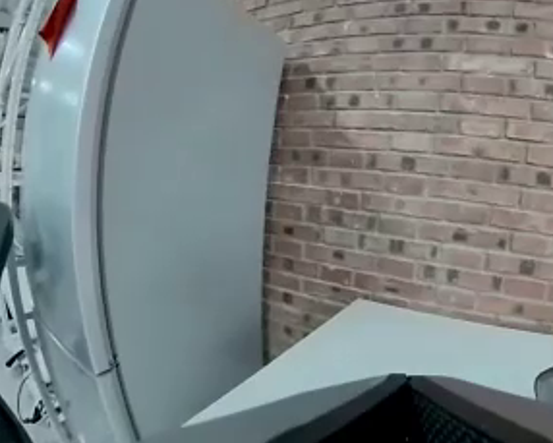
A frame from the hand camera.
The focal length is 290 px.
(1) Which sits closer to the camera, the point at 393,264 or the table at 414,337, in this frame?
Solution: table at 414,337
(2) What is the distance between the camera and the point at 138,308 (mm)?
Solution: 625
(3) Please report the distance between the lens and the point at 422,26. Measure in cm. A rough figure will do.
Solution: 66
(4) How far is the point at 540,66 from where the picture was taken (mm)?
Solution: 472
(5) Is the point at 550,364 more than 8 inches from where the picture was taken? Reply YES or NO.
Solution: YES.
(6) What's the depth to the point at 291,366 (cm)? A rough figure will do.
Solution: 49
